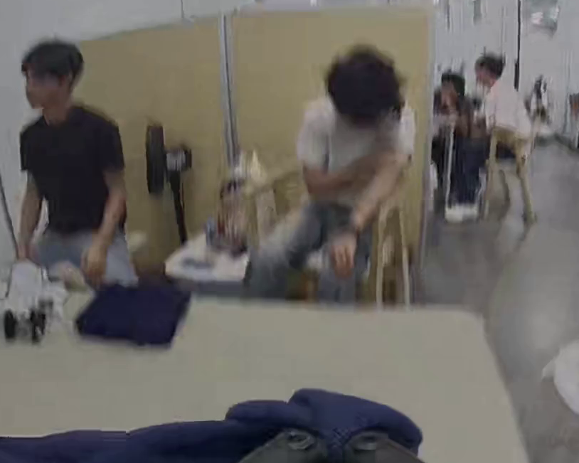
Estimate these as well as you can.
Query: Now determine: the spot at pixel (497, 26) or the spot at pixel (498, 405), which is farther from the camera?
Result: spot at pixel (497, 26)
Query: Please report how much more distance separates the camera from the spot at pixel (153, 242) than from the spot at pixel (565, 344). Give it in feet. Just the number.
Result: 2.0
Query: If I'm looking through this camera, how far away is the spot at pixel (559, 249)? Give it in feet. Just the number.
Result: 8.0
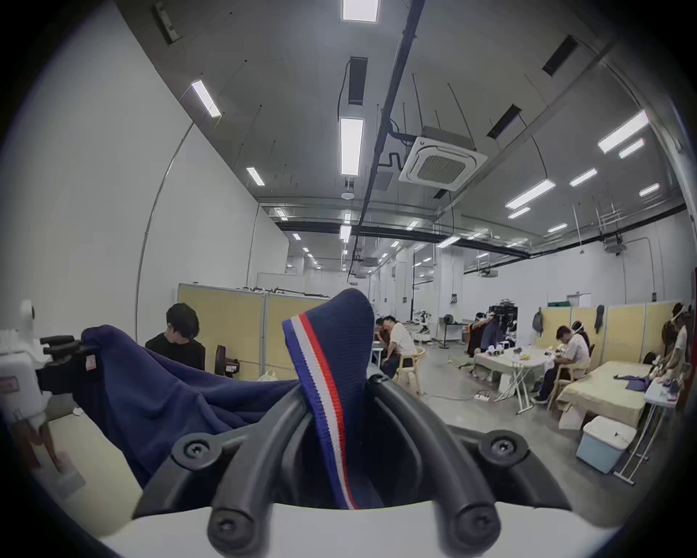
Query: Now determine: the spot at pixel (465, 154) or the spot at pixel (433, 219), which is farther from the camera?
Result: spot at pixel (433, 219)
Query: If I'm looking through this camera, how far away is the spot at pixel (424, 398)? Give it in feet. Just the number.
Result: 8.7
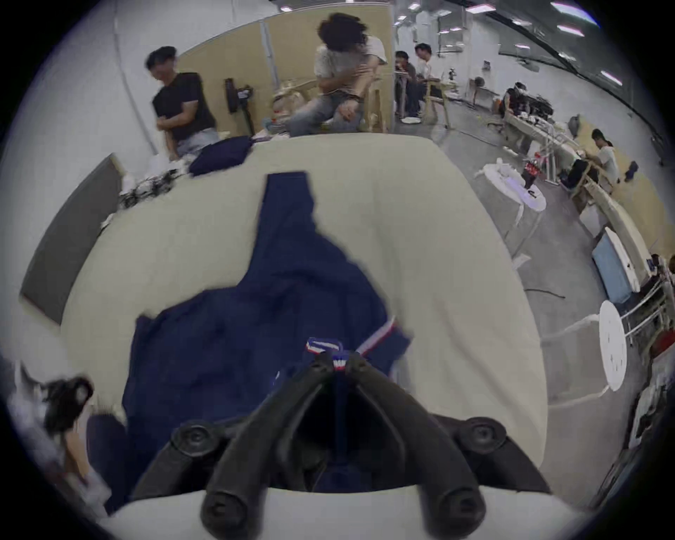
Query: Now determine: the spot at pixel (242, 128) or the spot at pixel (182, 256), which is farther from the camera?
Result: spot at pixel (242, 128)
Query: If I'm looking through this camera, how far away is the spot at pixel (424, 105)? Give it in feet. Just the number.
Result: 6.5
